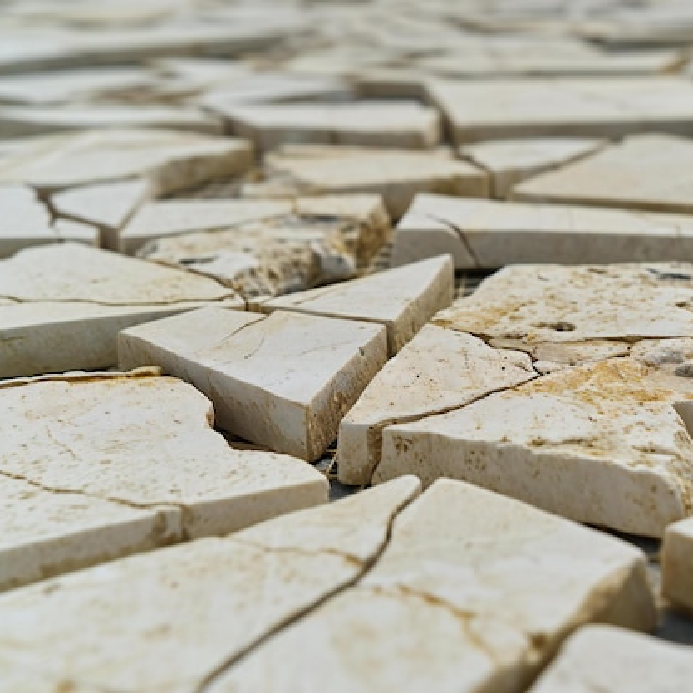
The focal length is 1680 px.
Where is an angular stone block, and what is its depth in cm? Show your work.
Position in the image: (265, 371)
Edge pixels: (118, 341), (361, 388)
Span in pixels = √((361 - 118)² + (388 - 341)²) = 248 px
True span ≈ 8.9 cm
Depth = focal length × true span / span in pixels = 1680 × 8.9 / 248 = 60.3 cm
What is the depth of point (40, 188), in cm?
81.4
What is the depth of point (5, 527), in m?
0.513
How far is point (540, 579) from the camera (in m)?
0.483
